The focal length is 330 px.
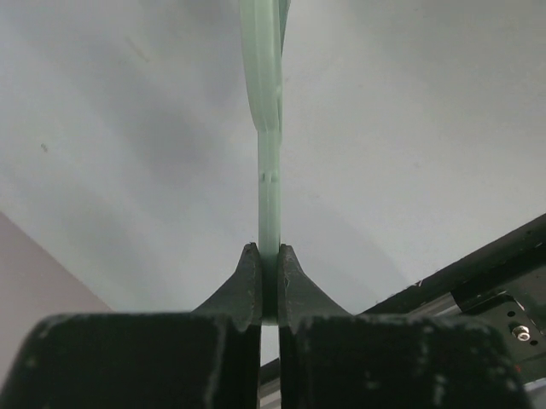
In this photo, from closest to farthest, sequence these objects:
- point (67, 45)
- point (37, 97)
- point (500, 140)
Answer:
point (500, 140) → point (67, 45) → point (37, 97)

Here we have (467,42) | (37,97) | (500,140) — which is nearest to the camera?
(467,42)

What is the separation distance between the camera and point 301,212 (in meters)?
0.299

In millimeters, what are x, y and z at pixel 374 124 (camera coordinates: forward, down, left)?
(260, -65, -77)

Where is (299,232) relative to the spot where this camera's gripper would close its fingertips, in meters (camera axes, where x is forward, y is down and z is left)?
(0.158, 0.005, -0.024)

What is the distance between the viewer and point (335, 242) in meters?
0.306

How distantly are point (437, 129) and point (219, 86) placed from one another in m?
0.174

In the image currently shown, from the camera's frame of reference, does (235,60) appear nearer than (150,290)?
Yes

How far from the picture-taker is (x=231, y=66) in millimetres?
260

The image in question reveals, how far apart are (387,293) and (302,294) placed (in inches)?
10.06

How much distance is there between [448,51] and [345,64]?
72 mm

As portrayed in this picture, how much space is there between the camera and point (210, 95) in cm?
27.1

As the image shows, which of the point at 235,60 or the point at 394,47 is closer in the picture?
the point at 394,47

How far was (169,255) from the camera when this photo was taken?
341mm

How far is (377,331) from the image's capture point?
0.035 m

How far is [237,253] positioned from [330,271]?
92 millimetres

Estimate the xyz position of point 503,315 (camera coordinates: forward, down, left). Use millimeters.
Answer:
(308, 101, -213)

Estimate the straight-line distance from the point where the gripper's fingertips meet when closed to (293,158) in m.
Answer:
0.145

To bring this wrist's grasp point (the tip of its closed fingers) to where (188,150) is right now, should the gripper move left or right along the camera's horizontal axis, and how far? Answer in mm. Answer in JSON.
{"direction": "left", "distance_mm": 75}

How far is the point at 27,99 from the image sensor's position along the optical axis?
29.7cm

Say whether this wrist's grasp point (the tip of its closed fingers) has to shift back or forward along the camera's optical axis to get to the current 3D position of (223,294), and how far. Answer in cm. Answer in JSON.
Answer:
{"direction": "back", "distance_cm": 5.9}

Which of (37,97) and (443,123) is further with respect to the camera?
(37,97)

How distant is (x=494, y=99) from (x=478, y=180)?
62 mm

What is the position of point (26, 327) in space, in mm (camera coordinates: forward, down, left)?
(360, 131, 272)

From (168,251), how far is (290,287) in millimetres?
269

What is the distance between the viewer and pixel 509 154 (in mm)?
254

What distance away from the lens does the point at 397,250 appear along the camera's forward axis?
0.983ft
